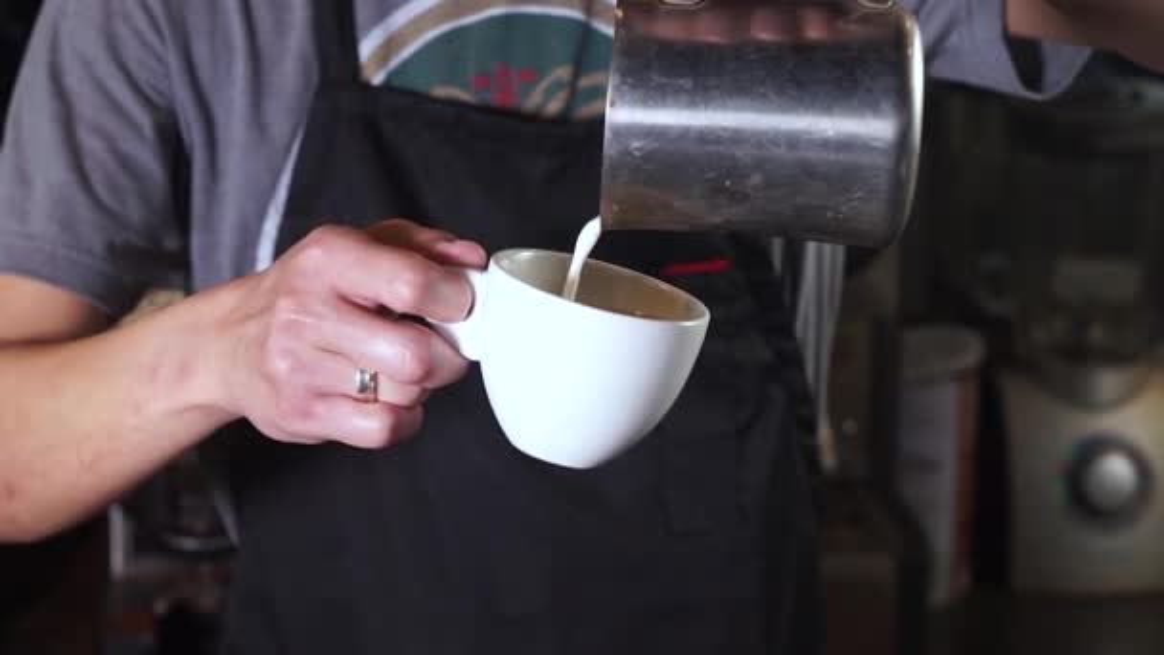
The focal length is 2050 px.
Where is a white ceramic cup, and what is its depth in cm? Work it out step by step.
Location: (577, 353)
Endpoints: (435, 324), (686, 378)
Apparent span = sqrt((686 - 435)^2 + (378 - 324)^2) = 257 px
Physical span: about 10.4 cm
Distance = focal length * physical span / apparent span = 2050 * 10.4 / 257 = 83.0 cm
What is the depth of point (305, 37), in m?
1.043
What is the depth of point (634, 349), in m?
0.809
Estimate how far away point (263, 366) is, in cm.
87.4
